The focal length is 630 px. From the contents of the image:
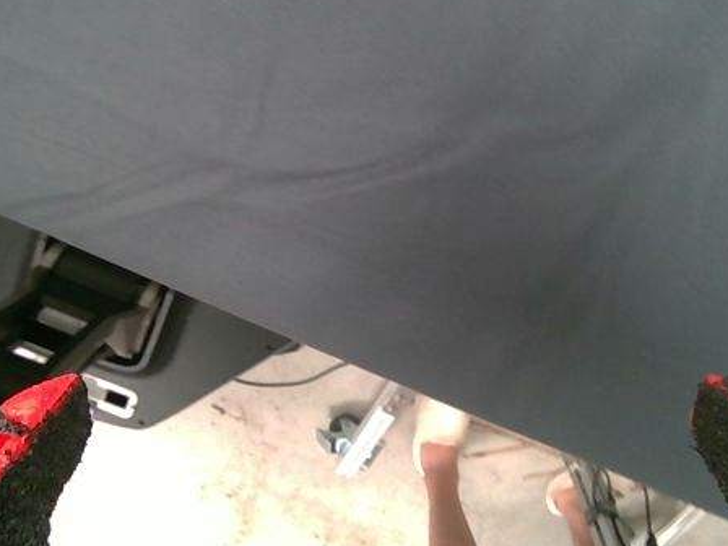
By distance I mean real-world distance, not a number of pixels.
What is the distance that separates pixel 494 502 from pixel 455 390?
124.4 centimetres

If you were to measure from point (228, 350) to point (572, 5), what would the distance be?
2.743 feet

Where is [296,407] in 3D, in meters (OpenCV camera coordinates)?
(-0.146, 0.285, 1.355)

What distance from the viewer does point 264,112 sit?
0.244m

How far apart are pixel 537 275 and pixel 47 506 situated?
0.227 meters

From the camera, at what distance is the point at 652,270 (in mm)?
273

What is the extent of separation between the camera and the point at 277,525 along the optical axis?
1.455 meters

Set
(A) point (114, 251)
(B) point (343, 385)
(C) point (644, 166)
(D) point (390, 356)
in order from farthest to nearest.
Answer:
(B) point (343, 385) > (D) point (390, 356) > (A) point (114, 251) > (C) point (644, 166)

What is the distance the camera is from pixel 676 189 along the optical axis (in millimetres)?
256

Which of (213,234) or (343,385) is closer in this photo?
(213,234)

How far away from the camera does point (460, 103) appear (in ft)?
0.793

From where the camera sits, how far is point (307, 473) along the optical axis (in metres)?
1.415

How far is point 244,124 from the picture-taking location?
247 mm

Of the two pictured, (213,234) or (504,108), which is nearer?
(504,108)

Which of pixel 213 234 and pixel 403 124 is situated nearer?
pixel 403 124

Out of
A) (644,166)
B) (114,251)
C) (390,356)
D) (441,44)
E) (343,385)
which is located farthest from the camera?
(343,385)

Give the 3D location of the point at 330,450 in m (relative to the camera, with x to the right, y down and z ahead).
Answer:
(-0.073, 0.383, 1.375)

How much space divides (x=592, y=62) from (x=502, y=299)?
0.106 metres

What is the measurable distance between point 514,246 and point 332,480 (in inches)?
49.55

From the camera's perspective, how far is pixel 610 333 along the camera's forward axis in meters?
0.287

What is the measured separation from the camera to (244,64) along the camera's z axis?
0.773 feet

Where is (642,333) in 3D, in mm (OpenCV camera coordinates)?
(125, 27, 287)

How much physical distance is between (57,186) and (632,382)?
0.274 m
